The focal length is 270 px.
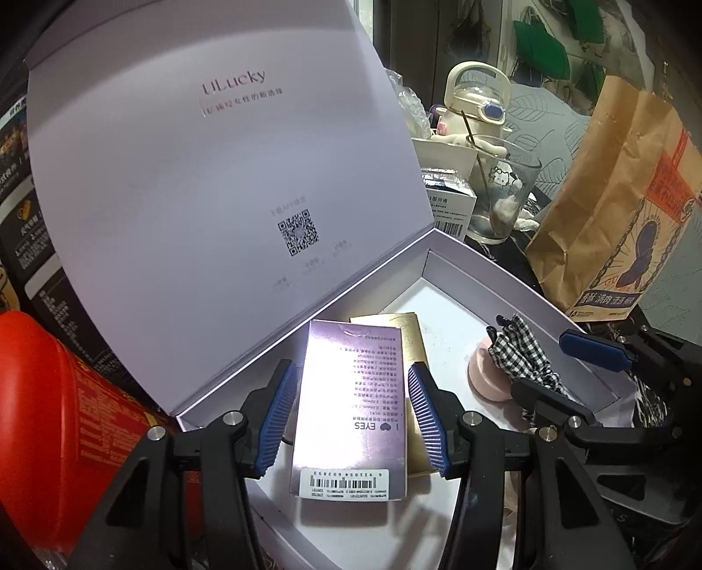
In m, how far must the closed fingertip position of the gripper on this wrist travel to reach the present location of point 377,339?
0.021

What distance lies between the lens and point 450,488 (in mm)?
131

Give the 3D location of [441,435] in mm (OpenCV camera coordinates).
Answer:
(28, 43, 72)

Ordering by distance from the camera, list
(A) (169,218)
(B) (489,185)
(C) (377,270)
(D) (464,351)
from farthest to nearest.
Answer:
(B) (489,185) > (D) (464,351) > (C) (377,270) > (A) (169,218)

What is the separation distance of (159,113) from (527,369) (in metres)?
0.240

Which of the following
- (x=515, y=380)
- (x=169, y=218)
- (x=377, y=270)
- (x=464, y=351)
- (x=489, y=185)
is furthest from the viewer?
(x=489, y=185)

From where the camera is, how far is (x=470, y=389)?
17.5 centimetres

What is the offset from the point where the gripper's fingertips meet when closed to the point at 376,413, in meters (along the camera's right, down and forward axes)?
(0.012, 0.018, -0.017)

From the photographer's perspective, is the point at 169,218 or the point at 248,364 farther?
the point at 248,364

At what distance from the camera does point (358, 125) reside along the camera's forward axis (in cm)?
14.0

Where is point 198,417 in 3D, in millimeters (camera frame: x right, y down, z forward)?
(-83, 66, 120)

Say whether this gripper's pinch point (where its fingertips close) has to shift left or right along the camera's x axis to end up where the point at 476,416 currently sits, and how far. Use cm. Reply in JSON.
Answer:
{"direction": "right", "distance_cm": 4.1}

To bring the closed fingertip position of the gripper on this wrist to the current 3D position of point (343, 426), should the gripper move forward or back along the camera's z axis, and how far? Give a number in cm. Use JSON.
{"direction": "back", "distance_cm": 2.3}

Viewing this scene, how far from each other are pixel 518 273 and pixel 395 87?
0.817ft

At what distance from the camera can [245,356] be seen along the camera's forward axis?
0.428 feet

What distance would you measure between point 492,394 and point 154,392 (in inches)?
8.01

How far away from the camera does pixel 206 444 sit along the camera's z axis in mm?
62

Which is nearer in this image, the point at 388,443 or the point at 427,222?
the point at 388,443

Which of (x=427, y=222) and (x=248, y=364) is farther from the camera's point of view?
(x=427, y=222)

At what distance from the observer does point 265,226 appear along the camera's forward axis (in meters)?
0.123

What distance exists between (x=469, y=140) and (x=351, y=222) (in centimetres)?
18.2

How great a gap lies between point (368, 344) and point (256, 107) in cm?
13.4

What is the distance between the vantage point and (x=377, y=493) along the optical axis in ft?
0.300

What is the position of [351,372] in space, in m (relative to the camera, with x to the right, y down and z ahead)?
(0.001, 0.036, 0.124)

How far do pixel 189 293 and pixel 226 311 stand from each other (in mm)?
21

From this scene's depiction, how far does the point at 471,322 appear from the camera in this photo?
211 millimetres

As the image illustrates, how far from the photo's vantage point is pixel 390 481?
0.312ft
